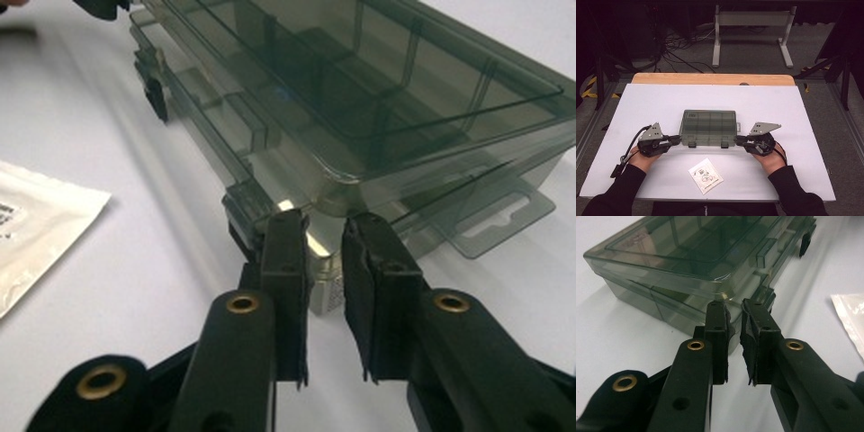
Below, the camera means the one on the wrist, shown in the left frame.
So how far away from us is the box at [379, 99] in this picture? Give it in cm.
It's 21.9 cm away.
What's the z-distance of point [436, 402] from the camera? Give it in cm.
Roughly 6.5 cm.
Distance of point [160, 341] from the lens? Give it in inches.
I'd say 5.6 in.
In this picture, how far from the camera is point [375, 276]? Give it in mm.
I'd say 73 mm.
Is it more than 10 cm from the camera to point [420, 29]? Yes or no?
Yes
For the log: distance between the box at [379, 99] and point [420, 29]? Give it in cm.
About 4.0 cm.
